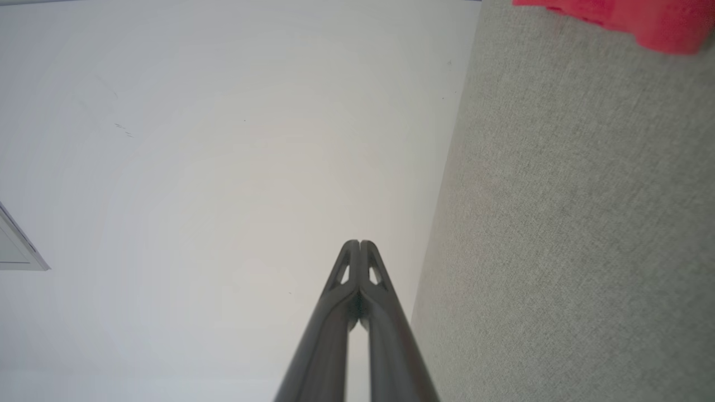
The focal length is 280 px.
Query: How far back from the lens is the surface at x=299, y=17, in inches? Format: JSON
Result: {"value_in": 18.8}
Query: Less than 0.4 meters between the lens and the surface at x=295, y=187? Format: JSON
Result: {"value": false}
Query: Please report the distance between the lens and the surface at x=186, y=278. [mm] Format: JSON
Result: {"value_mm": 649}
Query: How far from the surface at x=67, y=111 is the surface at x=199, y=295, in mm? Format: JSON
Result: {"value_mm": 461}
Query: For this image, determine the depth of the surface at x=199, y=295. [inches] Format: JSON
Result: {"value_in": 26.4}
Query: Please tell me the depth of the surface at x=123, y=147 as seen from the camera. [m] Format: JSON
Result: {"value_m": 0.519}
